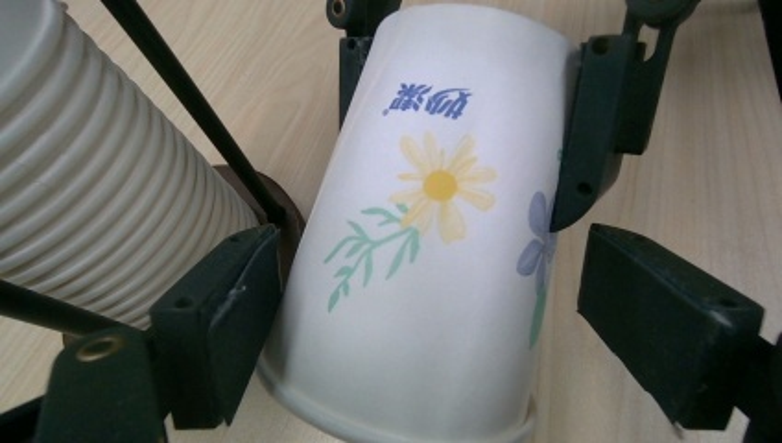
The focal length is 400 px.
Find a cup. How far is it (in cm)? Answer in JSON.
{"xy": [432, 240], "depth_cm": 7.0}
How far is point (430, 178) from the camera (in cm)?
7.2
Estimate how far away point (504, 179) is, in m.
0.073
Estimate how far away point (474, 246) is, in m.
0.070
